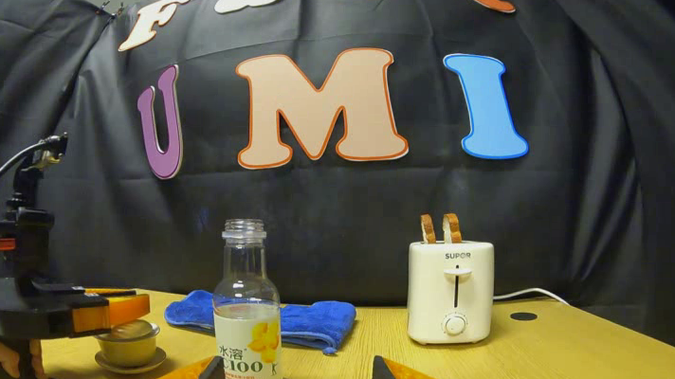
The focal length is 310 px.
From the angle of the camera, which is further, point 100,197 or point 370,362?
point 100,197

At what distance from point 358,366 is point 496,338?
0.23m

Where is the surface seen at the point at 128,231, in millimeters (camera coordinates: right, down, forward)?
(-573, 112, 680)

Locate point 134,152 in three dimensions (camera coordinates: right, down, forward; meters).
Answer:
(-0.558, -0.141, 0.702)

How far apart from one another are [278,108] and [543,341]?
28.85 inches

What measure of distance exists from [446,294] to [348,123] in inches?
17.30

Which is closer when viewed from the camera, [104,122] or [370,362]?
[370,362]

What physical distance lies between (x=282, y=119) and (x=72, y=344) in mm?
669

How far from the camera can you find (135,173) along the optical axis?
69.5cm

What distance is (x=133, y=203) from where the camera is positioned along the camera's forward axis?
0.69 m

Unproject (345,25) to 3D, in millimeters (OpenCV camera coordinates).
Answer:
(33, -499, 697)

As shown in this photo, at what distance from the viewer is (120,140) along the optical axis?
71.2 cm

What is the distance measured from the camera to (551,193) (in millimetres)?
569

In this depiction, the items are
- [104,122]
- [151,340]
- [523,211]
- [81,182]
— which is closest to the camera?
[151,340]

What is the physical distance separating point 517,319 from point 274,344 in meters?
0.47

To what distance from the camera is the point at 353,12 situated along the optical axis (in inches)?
27.69

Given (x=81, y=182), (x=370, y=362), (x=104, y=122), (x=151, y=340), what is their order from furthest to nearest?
(x=104, y=122) → (x=81, y=182) → (x=370, y=362) → (x=151, y=340)

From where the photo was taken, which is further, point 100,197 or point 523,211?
point 100,197

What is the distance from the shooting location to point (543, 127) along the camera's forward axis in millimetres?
589

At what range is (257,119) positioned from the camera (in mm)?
673

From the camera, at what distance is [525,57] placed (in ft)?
2.05

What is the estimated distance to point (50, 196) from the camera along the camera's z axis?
58.5 cm

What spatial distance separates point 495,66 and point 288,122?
536 mm
